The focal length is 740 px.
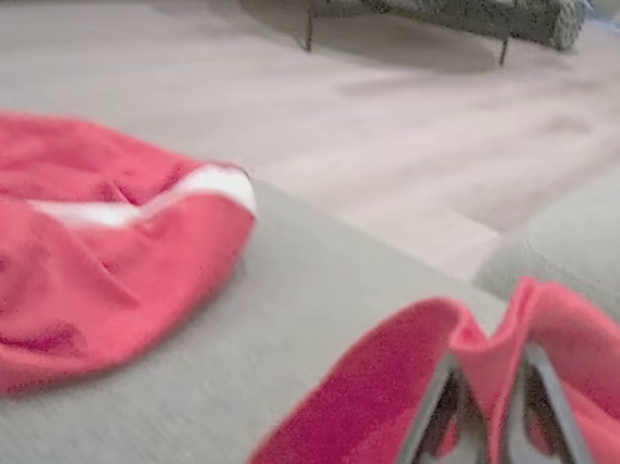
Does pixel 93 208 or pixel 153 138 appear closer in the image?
pixel 93 208

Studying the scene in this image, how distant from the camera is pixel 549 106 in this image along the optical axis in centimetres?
213.8

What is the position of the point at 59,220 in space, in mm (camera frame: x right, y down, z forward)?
(-106, -4, 356)

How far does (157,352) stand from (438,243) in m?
0.978

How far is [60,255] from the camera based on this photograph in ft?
1.053

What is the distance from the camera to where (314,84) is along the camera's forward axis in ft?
6.402

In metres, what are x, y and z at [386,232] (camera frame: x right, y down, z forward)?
(0.129, 0.000, 1.262)

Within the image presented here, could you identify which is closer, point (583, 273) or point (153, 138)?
point (583, 273)

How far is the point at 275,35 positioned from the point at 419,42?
1.676 ft

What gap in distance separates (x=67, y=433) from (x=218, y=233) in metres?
0.117

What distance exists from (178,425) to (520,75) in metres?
2.342

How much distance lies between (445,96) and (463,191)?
65.5 centimetres

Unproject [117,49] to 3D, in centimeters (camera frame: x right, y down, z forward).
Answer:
(-44.1, -42.8, 195.0)

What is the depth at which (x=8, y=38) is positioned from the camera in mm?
1921

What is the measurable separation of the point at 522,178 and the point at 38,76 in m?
1.028

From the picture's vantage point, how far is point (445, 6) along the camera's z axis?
9.345 feet

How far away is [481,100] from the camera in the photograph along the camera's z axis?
2.072 meters

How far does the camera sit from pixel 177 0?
2.491 meters

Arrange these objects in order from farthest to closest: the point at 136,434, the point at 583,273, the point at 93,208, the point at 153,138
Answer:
the point at 153,138 > the point at 583,273 > the point at 93,208 > the point at 136,434

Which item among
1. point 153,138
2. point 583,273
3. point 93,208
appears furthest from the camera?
point 153,138

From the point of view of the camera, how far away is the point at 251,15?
2478mm

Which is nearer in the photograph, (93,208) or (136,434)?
(136,434)

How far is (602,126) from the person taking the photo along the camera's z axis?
2.030 m
